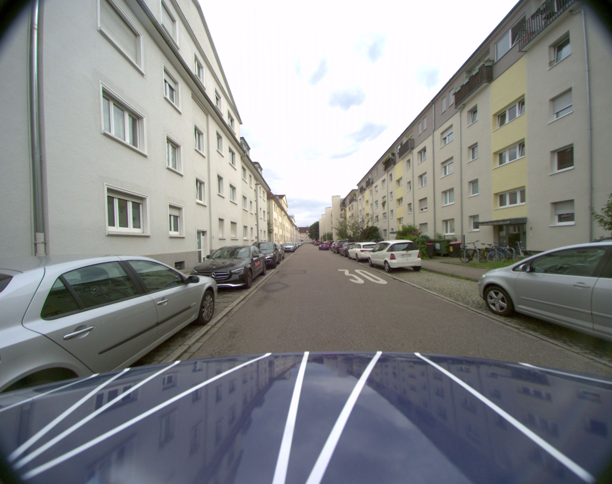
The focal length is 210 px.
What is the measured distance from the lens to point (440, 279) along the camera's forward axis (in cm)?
893

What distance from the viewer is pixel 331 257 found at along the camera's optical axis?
23.1m

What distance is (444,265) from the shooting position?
12088 millimetres

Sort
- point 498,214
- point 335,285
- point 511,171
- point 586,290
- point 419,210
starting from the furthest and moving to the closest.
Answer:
1. point 419,210
2. point 498,214
3. point 511,171
4. point 335,285
5. point 586,290

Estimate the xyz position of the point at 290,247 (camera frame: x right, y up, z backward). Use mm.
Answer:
(-2553, -472, -33124)

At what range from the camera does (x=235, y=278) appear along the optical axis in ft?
21.9

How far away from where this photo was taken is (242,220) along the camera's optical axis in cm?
2108

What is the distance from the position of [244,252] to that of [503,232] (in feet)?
56.9

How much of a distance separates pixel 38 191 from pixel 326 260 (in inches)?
636

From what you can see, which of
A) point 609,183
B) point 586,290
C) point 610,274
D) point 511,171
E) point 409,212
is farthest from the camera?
point 409,212

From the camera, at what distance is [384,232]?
120ft

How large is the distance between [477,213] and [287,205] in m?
58.5

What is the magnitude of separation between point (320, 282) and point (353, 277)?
79.5 inches

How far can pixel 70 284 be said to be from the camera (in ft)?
6.50

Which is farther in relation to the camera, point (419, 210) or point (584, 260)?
point (419, 210)

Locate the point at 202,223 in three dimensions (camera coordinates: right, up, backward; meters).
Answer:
(-6.32, 1.25, -13.03)

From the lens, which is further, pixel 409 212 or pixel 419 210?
pixel 409 212

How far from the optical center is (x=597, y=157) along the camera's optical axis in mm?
9528

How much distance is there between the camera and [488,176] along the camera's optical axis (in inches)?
600

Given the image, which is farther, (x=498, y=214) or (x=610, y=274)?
(x=498, y=214)

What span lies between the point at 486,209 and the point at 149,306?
19.9 m

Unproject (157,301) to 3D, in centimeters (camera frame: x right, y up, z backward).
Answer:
(-219, -83, -315)

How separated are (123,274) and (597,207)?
16.8 meters
